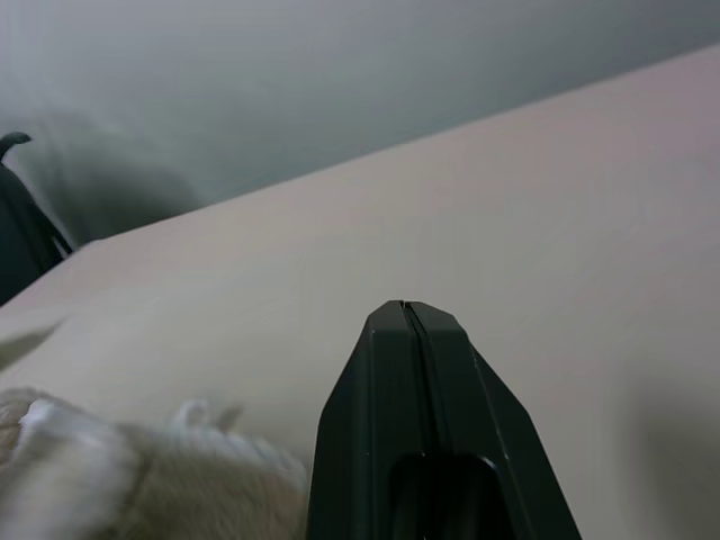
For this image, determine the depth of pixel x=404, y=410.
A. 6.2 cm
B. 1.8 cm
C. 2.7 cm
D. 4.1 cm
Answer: A
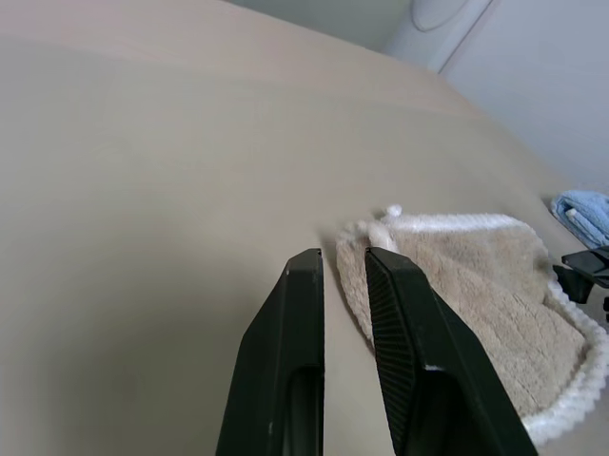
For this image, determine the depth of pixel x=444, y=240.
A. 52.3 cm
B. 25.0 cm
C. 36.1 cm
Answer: B
